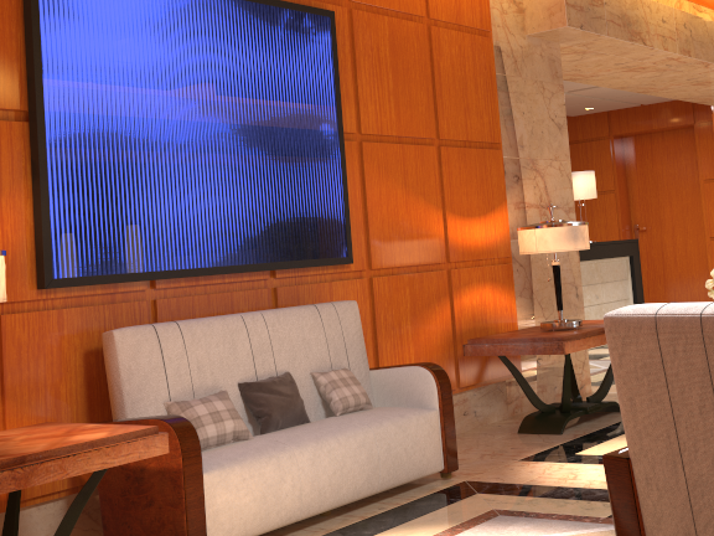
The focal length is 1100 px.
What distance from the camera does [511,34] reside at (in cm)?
794

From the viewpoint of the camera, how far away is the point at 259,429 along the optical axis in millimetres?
5218

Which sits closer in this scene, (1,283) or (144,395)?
(1,283)

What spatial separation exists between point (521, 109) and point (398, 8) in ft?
5.17

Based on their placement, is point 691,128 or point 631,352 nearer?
point 631,352

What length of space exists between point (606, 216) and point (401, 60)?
974 cm

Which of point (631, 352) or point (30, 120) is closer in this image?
point (631, 352)

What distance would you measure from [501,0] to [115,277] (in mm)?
4080

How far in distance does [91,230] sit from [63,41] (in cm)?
83

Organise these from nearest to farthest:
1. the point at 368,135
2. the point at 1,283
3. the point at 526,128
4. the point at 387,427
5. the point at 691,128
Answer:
the point at 1,283 < the point at 387,427 < the point at 368,135 < the point at 526,128 < the point at 691,128

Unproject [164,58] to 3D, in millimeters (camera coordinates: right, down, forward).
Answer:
(-921, -1000, 5265)

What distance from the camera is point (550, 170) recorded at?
27.1ft

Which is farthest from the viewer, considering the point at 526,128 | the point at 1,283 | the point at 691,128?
the point at 691,128

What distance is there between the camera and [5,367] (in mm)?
4631

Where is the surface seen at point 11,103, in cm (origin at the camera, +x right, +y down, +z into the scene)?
(-145, -69, 469)

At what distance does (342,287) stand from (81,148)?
1881 mm

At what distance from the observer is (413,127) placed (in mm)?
6856

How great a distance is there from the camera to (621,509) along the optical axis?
294cm

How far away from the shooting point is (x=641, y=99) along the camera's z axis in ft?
45.5

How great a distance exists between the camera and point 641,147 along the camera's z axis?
624 inches

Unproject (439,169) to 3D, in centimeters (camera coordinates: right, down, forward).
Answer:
(53, -64, 708)

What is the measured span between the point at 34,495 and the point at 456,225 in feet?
11.0

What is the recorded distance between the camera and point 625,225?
1588 cm
